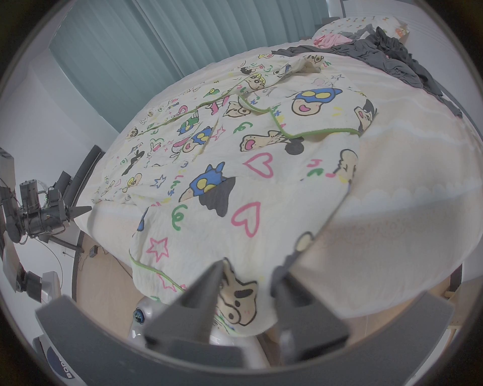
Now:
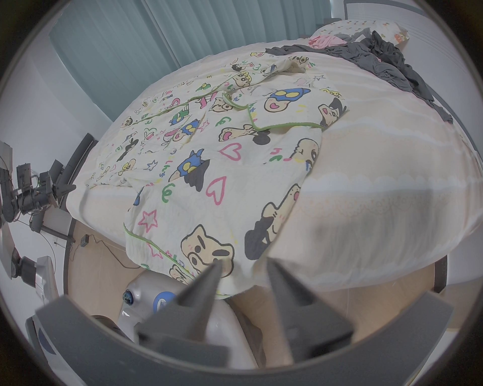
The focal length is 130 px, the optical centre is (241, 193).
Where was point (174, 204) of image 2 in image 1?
[189, 231]
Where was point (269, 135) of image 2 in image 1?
[302, 142]
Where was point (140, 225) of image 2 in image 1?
[149, 253]
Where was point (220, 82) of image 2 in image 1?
[231, 85]
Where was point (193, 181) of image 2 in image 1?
[212, 203]
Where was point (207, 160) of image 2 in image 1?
[232, 178]
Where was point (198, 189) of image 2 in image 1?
[221, 214]
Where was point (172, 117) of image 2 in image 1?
[180, 126]
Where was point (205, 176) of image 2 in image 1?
[231, 199]
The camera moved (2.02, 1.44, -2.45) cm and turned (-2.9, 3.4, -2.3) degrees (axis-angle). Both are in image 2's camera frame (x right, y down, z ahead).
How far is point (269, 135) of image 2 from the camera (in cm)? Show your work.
Match in image 1: (302, 142)
Lens distortion: too large to triangulate
Depth ≈ 12.6 cm
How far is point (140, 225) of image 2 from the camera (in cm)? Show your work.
Match in image 1: (149, 253)
Lens distortion: too large to triangulate
Depth ≈ 12.5 cm
